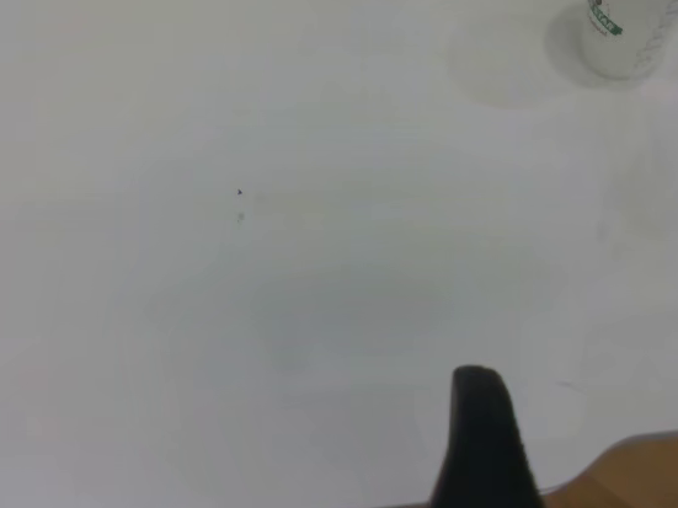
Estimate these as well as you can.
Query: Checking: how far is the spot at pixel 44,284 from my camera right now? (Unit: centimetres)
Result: 54.2 centimetres.
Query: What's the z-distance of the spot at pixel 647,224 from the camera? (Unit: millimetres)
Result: Somewhere near 523 millimetres.
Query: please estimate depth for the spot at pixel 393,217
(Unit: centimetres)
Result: Somewhere near 54.2 centimetres.
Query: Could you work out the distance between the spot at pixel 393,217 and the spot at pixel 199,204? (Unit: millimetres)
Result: They're about 143 millimetres apart.
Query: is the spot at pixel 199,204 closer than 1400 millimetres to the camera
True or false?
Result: true
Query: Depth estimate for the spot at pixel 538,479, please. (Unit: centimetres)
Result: Somewhere near 45.9 centimetres.
